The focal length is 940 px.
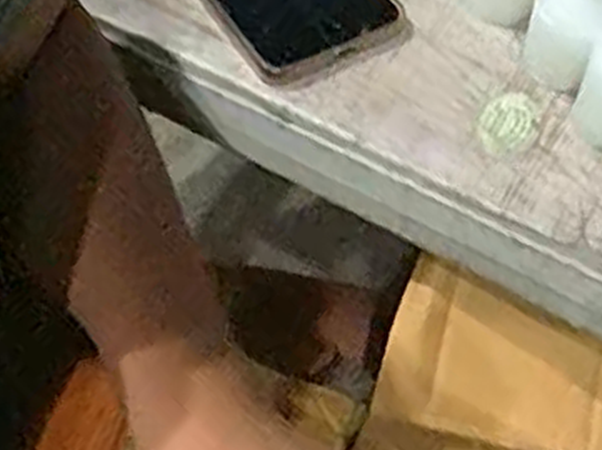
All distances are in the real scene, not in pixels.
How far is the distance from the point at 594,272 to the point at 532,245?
0.087 ft

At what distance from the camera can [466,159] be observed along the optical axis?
0.407 m

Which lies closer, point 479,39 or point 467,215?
point 467,215

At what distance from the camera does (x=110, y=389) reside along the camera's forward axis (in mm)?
529

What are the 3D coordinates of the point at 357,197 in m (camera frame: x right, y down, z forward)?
(0.026, -0.013, 0.428)

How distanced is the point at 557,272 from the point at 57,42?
0.748 feet

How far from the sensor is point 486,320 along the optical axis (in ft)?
1.533

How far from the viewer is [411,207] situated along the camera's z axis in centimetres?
41.4

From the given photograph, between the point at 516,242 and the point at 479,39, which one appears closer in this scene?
the point at 516,242

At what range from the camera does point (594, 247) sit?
38.7cm

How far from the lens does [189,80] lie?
43.3cm

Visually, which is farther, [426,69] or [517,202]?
[426,69]

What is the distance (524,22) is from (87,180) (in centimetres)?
21.8

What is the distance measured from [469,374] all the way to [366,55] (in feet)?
0.542

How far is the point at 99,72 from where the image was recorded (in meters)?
0.388

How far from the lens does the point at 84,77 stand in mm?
382

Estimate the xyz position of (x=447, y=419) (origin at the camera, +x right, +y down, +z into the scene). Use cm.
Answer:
(7.0, 9.3, 45.5)

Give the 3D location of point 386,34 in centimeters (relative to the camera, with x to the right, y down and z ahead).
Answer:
(3.9, -8.8, 43.1)

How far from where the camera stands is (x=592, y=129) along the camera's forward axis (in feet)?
1.356

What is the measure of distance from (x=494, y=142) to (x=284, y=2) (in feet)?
0.386

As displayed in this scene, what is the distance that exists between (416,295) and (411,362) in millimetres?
32
